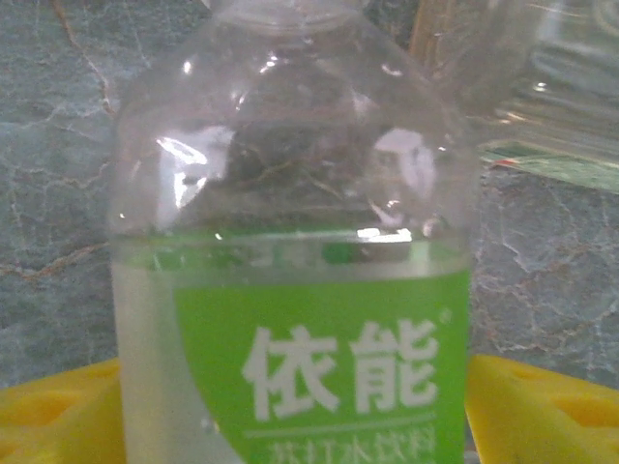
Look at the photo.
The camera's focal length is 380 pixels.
distance gripper fingertips→the green label @ (309, 320) (mm)? Leave out the unit.
51
